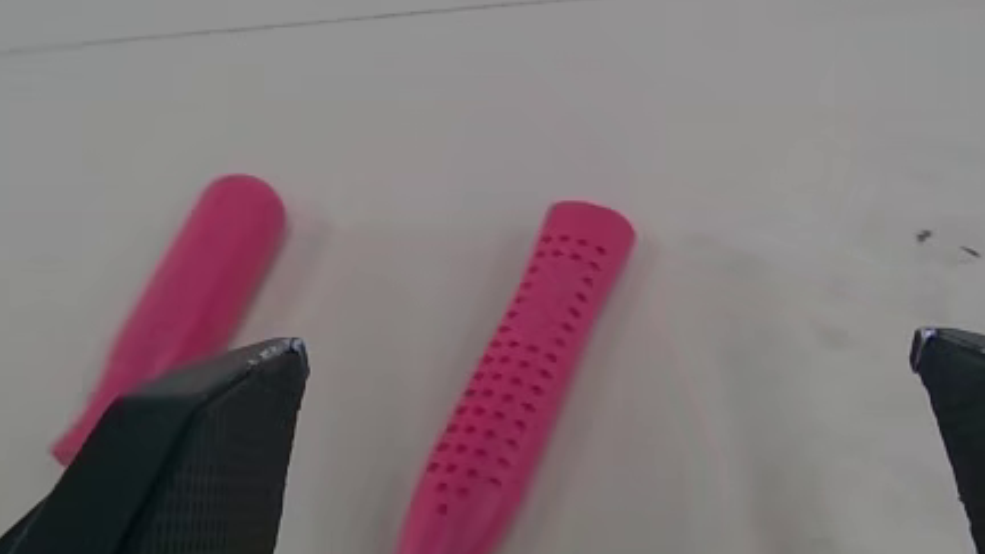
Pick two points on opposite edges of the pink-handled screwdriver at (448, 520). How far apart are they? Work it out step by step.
Physical size ≈ 1.9 cm
Edges: (410, 503), (496, 542)
Size in pixels = √((496 − 410)² + (542 − 503)²) = 94 px
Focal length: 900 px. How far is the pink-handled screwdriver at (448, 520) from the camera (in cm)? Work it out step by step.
Depth = focal length × physical size ÷ size in pixels = 900 × 1.9 ÷ 94 = 18.2 cm
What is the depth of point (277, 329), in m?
0.221
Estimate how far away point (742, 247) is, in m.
0.229
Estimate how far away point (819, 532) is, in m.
0.176
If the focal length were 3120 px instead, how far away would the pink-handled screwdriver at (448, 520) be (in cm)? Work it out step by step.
Depth = focal length × physical size ÷ size in pixels = 3120 × 1.9 ÷ 94 = 63.1 cm
